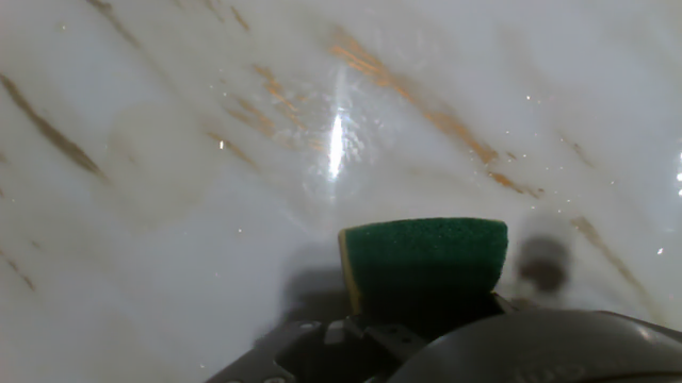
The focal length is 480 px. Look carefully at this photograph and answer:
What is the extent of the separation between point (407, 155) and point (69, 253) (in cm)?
16.9

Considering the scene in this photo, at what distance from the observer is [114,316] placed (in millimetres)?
230

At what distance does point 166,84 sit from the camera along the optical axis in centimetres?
23.4

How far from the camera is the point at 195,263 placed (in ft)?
0.762

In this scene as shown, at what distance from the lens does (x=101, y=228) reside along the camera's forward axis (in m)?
0.231

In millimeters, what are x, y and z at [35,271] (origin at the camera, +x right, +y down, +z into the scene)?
(-148, 37, 229)

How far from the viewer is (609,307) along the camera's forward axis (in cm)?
23.9

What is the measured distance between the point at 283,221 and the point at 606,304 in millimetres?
164

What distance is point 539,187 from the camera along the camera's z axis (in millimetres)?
239

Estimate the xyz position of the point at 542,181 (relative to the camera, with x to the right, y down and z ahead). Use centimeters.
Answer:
(9.7, -0.6, 23.9)

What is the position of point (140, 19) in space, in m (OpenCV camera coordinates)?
(-0.101, -0.085, 0.235)

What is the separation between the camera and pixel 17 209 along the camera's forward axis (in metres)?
0.230

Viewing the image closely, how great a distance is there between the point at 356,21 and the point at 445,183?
0.300ft

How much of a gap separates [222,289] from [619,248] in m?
0.196

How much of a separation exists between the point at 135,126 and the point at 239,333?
0.112 metres

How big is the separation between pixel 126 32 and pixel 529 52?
19.8 cm

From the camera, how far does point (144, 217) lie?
232 mm

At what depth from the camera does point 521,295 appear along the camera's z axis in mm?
238
